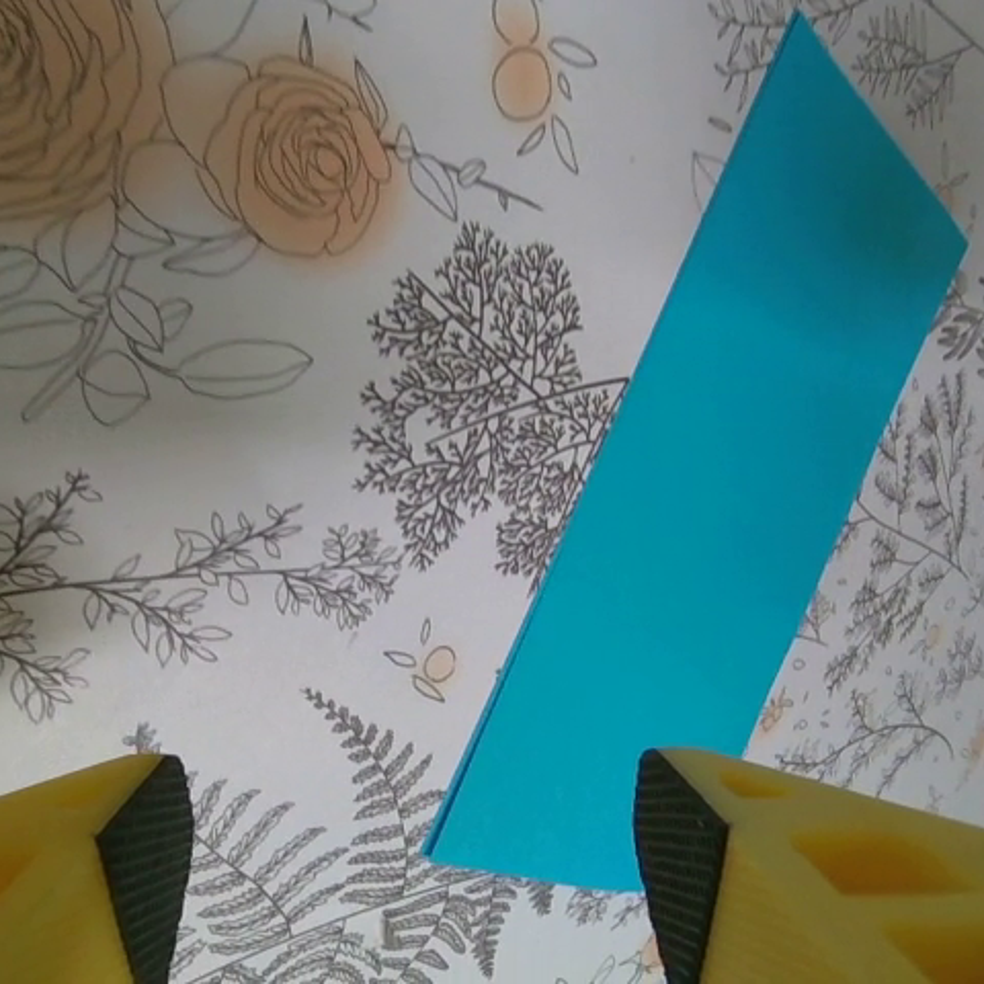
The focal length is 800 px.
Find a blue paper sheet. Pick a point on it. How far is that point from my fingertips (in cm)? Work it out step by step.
Where the fingertips would meet: at (411, 785), depth ≈ 9.4 cm
Blue paper sheet: at (825, 255), depth ≈ 18.9 cm
Forward = object depth − fingertip depth = 18.9 − 9.4 = 9.5 cm
Right of the fingertips ≈ 10.1 cm
Down from the fingertips ≈ -9.1 cm
Total distance = √(forward² + right² + down²) = √(9.5² + 10.1² + (-9.1)²) = 16.6 cm
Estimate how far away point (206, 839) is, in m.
0.131
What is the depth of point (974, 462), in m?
0.264
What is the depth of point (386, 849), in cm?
15.5
